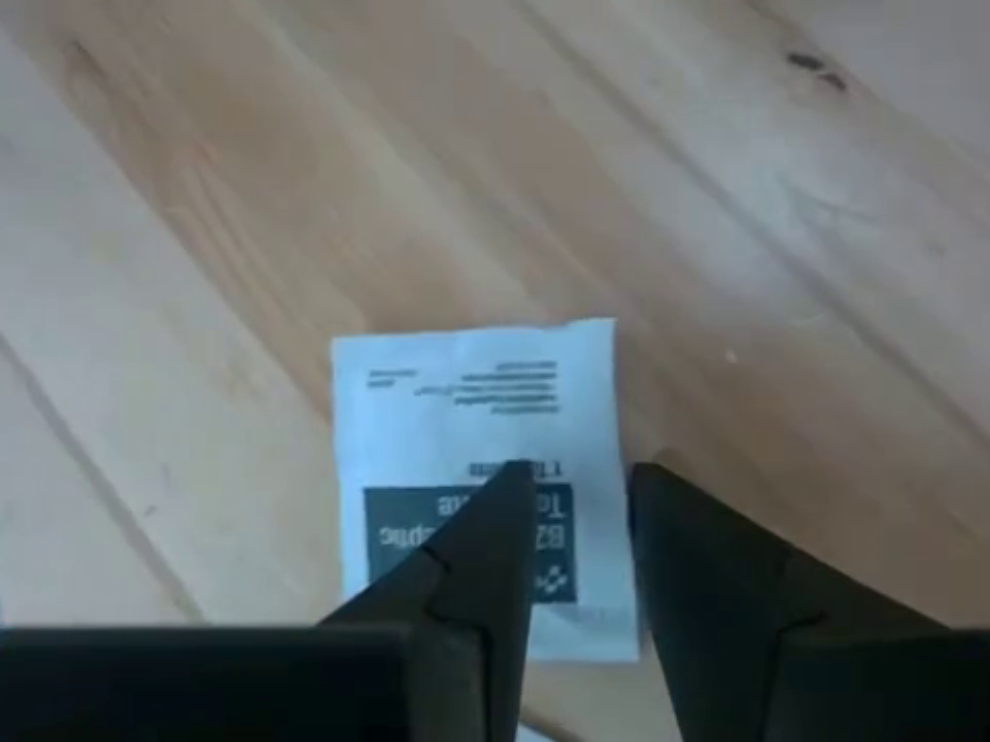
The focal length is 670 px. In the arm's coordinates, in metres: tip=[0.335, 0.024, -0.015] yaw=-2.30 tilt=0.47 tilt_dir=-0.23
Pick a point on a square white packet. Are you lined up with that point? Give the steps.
Square white packet: at (463, 400)
Where the gripper would land: (584, 483)
Error right in the image ≈ -0.021 m
Error up in the image ≈ 0.012 m
Image right, in the arm's axes = (cos(yaw), sin(yaw)) = (cos(-2.30), sin(-2.30)) = (-0.666, -0.746)
Image up, in the arm's axes = (-sin(yaw), cos(yaw)) = (0.746, -0.666)
Move = error right · image right + error up · image up = -0.021 · (-0.666, -0.746) + 0.012 · (0.746, -0.666) = (0.023, 0.008) m
Target = tip + move = (0.335, 0.024) + (0.023, 0.008) = (0.358, 0.032) m
Distance to move = √(0.023² + 0.008²) = 0.024 m
Lined up (within 0.02 m)? 0.024 ≥ 0.02, so no
